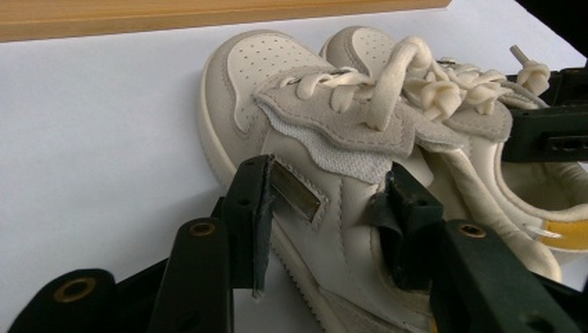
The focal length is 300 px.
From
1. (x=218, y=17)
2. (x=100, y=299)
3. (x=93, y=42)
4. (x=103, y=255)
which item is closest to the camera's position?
(x=100, y=299)

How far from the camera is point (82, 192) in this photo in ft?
0.391

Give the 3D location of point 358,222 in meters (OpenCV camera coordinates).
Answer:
(0.018, 0.015, 0.083)

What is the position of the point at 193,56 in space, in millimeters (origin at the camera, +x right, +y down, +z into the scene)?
(-58, -64, 174)

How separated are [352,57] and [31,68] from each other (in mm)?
156

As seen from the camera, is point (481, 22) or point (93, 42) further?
point (481, 22)

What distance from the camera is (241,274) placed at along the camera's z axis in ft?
0.249

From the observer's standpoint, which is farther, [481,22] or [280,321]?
[481,22]

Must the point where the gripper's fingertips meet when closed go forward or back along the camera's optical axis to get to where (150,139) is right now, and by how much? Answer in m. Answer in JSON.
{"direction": "forward", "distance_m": 0.026}

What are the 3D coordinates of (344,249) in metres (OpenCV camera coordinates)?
(0.014, 0.023, 0.085)

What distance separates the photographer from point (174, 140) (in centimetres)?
14.3

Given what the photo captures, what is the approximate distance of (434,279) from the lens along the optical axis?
73 mm

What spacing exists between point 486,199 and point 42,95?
184 mm

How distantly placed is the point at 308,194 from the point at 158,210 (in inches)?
2.78

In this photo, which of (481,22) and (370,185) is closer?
(370,185)

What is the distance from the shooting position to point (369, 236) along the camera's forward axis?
82mm

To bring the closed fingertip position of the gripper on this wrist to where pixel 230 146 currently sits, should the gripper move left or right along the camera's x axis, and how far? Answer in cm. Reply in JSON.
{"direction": "left", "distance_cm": 3.4}

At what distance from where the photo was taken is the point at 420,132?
0.092 metres

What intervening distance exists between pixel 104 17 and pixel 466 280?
194 millimetres

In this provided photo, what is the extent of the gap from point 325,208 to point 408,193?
23mm

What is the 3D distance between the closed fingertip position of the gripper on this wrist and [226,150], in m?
0.039

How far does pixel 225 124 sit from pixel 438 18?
283 mm

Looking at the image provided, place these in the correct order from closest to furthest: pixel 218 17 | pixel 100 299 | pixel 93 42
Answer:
pixel 100 299, pixel 93 42, pixel 218 17

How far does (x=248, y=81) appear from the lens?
12.3 cm

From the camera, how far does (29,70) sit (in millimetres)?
138

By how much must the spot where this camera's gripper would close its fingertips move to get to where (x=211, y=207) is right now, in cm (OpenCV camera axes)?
(-4.6, 1.0, 1.9)

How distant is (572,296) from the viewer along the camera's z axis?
0.200 ft
